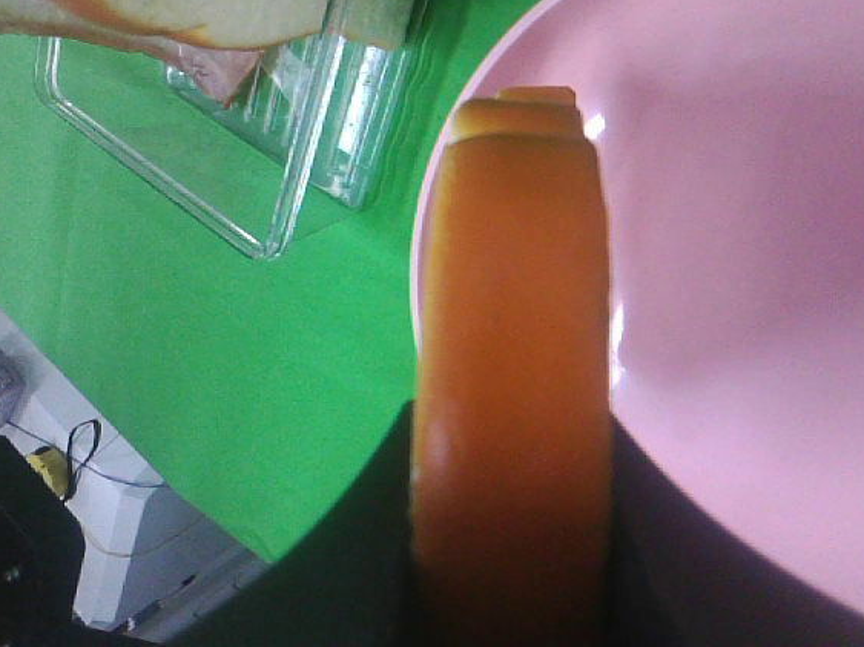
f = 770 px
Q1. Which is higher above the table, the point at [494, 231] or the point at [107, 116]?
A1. The point at [494, 231]

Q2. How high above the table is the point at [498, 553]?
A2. 6.2 inches

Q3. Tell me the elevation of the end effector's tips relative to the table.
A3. 4.8 inches

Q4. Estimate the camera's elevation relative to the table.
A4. 8.4 inches

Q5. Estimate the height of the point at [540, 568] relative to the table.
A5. 6.1 inches

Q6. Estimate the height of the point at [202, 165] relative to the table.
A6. 1.2 inches

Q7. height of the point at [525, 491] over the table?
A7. 6.1 inches

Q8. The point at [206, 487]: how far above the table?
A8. 0.0 inches

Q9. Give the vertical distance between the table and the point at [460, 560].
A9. 6.3 inches

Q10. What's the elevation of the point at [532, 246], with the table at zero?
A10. 5.7 inches

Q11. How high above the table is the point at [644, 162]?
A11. 0.0 inches

